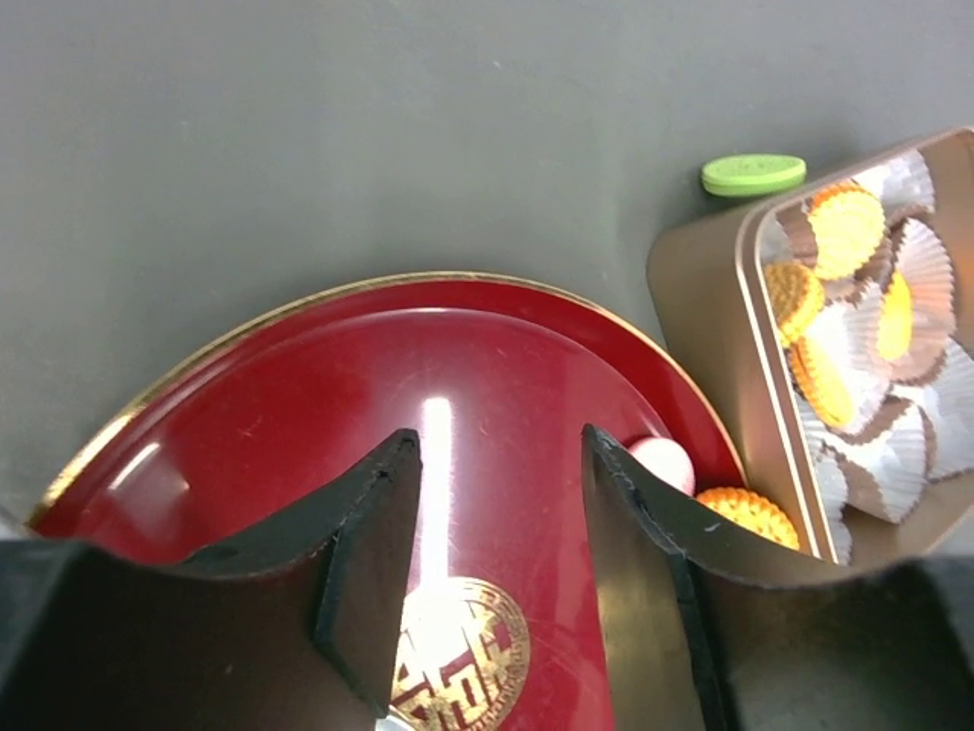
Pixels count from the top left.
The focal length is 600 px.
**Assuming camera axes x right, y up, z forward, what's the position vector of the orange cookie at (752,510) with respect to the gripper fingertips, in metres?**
(0.110, -0.043, 0.105)

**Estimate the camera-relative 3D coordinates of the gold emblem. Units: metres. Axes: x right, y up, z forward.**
(-0.012, -0.110, 0.235)

